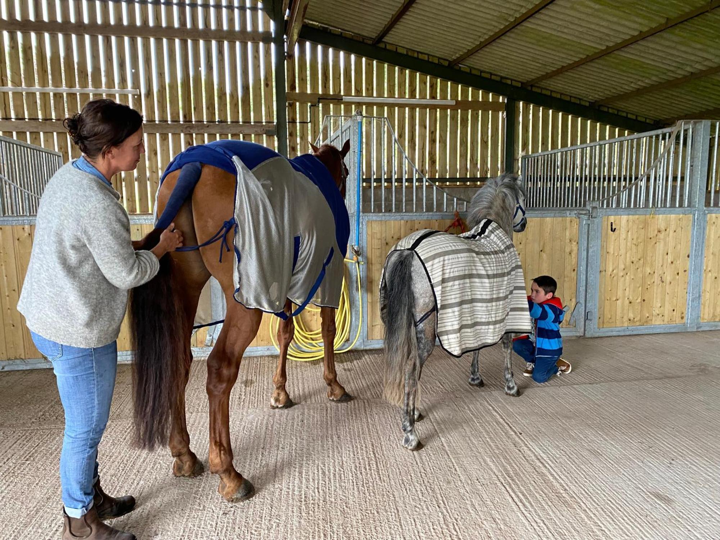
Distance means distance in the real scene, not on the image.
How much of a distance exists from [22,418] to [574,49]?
782cm

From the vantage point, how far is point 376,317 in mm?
3621

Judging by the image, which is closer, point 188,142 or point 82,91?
point 82,91

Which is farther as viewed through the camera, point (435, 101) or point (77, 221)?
point (435, 101)

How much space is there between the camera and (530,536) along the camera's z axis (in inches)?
58.3

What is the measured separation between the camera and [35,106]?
6680 millimetres

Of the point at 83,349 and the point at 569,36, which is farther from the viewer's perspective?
the point at 569,36

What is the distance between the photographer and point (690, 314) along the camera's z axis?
158 inches

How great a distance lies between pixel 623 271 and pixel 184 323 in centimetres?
374

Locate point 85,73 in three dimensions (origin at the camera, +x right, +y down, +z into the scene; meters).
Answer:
(-4.14, -2.96, 6.69)

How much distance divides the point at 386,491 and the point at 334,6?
7.23m

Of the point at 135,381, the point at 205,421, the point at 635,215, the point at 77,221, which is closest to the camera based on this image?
the point at 77,221

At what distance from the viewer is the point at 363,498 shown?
5.52ft

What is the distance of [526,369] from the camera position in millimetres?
3043

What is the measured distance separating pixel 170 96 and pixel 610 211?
6374mm

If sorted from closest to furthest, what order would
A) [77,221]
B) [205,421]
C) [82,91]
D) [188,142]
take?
[77,221] < [205,421] < [82,91] < [188,142]

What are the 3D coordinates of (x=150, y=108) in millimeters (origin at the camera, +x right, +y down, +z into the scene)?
(-3248, -2500, 6883)

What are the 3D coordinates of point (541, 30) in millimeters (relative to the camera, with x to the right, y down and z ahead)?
(2582, -3399, 6293)

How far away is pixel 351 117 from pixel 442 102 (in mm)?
3318

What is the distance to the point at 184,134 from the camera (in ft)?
23.1

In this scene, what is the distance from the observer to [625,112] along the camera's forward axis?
28.5 ft

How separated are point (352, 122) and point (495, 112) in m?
5.90

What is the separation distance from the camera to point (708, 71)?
6469mm
